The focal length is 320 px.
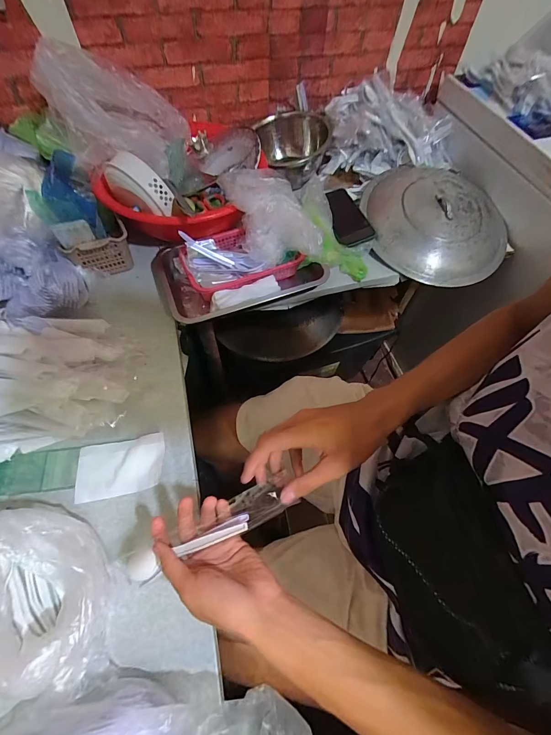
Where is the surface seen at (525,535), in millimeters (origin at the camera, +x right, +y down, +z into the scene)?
(192, 129, 248)

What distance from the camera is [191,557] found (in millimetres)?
353

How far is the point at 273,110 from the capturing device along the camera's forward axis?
820 millimetres

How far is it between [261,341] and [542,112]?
803mm

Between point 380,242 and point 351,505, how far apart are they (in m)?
0.528

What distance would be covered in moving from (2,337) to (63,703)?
446 millimetres

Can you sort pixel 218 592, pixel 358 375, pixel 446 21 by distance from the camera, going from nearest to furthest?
pixel 218 592, pixel 446 21, pixel 358 375

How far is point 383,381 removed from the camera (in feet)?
4.414

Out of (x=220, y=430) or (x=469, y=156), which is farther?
(x=469, y=156)

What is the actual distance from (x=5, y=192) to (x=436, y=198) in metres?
0.800

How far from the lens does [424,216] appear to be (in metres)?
0.684

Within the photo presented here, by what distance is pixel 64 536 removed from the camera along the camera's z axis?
0.372 metres

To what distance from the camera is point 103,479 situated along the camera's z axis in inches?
17.91

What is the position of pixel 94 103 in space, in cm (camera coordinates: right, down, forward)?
(-31.9, -46.6, 57.3)

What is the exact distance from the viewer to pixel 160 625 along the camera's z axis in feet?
1.255

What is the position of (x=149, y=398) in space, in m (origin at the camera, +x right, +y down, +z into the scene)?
(-0.204, 0.050, 0.525)

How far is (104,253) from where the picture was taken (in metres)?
0.610

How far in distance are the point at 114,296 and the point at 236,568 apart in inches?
20.80

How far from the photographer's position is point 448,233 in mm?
672

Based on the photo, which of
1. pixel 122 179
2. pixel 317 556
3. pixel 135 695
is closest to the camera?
pixel 135 695

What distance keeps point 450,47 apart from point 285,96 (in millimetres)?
448

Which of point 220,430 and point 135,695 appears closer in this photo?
point 135,695

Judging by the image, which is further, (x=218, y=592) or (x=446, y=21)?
(x=446, y=21)
